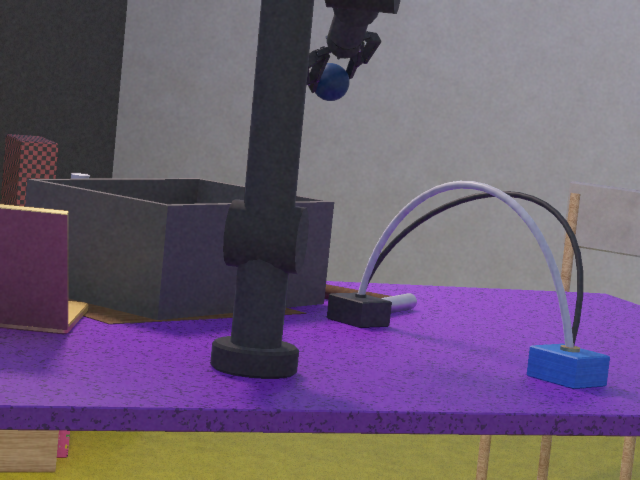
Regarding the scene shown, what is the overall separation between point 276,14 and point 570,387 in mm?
651

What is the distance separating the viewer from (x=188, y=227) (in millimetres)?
2623

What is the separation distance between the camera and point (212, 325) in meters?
2.61

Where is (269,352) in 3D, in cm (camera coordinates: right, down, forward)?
(-6.4, 14.3, 225.2)

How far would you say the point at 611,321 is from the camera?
305.8 cm

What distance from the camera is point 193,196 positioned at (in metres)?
3.06

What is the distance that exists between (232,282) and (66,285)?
0.41m

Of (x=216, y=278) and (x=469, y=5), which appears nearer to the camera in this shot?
(x=216, y=278)

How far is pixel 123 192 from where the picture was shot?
291.8 centimetres

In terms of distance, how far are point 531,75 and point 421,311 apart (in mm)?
3301

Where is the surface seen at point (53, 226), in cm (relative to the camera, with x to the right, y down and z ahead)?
(-34.8, -1.8, 230.8)

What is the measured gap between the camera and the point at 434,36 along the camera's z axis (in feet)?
20.75

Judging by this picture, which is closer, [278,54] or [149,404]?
[149,404]

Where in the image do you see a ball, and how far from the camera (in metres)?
(333, 83), 2.614 metres

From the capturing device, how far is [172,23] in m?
6.94

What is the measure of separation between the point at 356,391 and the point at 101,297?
0.58m

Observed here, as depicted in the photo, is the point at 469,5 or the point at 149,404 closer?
the point at 149,404

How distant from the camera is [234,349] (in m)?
2.25
